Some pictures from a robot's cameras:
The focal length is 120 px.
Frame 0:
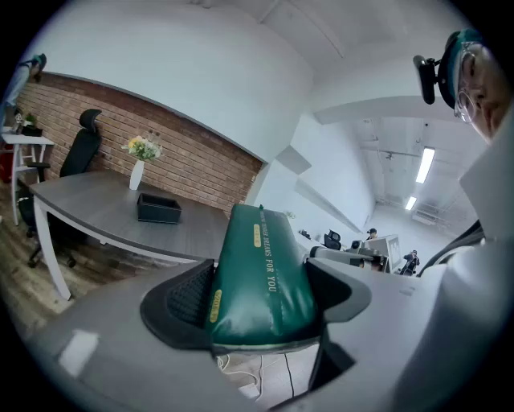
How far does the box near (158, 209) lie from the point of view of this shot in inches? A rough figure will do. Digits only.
18
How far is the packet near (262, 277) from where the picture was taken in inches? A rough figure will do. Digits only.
3
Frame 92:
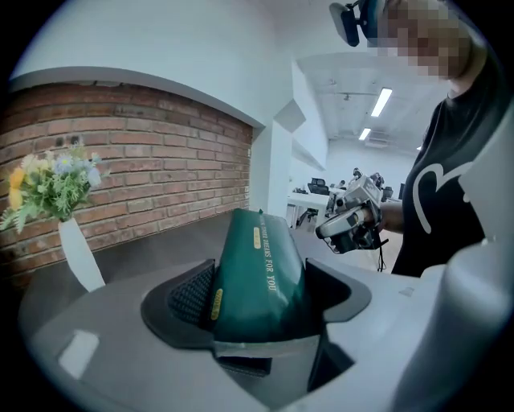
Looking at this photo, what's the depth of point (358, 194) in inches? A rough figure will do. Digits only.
9
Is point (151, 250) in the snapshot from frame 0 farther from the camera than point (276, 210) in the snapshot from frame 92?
nope
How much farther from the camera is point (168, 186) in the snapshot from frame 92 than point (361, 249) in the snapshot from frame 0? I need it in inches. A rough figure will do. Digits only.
13
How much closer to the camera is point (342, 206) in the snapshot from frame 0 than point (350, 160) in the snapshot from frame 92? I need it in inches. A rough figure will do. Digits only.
75
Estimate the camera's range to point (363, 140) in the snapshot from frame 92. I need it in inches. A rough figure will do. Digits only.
148
